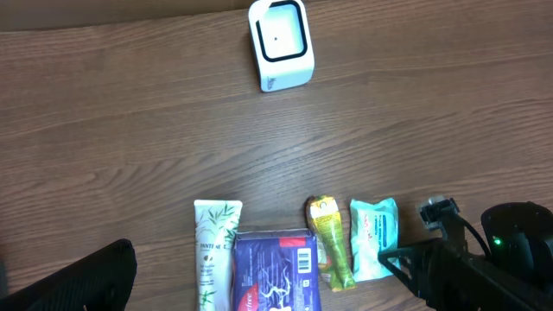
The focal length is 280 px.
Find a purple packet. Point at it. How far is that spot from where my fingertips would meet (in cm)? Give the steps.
Where the fingertips would meet: pixel (274, 254), depth ≈ 9.5 cm
Purple packet: pixel (275, 254), depth ≈ 39.2 cm
Ahead = object depth - fingertip depth = 39.2 - 9.5 = 29.7 cm
Right of the fingertips ≈ -0.3 cm
Down from the fingertips ≈ 10.5 cm
Distance = √(ahead² + right² + down²) = √(29.7² + (-0.3)² + 10.5²) = 31.5 cm
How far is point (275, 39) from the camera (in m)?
0.43
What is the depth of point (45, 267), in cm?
41.1
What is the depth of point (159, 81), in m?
0.47
